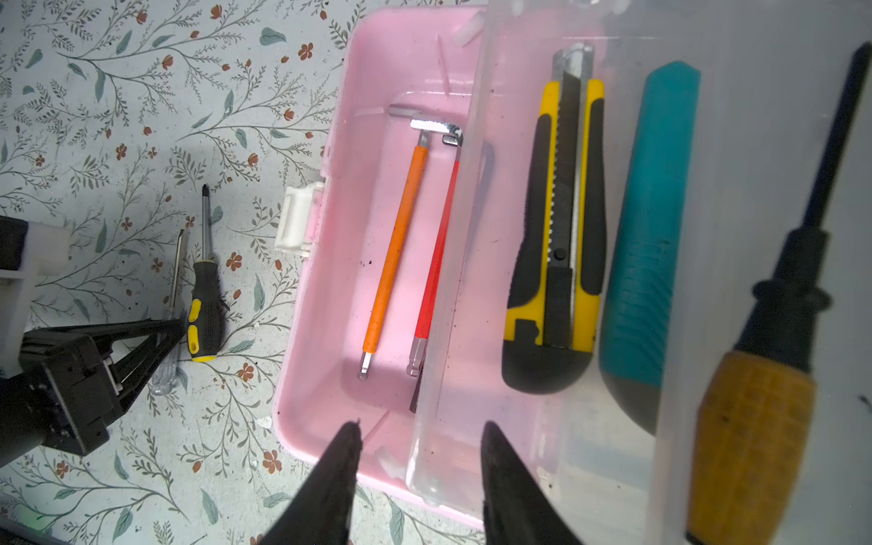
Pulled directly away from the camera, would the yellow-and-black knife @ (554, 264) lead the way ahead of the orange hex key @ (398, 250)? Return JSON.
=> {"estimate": "no"}
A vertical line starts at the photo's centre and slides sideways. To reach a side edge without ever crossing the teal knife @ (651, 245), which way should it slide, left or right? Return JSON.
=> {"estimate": "left"}
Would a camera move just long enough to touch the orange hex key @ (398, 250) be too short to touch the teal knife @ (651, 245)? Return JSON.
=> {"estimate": "no"}
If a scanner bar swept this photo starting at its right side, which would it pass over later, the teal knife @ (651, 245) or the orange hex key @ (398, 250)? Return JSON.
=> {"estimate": "the orange hex key"}
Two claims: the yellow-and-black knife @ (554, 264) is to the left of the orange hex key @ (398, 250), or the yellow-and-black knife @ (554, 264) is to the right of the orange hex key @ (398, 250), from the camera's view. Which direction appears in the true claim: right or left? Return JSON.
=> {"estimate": "right"}
